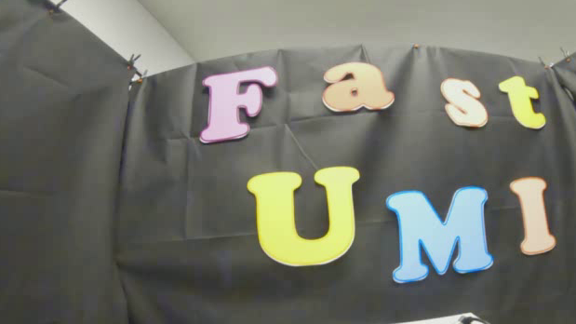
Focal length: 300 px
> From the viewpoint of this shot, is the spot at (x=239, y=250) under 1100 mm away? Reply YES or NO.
YES.
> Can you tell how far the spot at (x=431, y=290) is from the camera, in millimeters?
728 mm.
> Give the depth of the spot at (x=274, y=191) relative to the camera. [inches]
35.2 in.
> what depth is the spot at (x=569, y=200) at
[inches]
28.9 in.
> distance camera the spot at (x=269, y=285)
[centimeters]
78.3 cm.
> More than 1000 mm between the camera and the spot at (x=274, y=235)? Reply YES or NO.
NO.
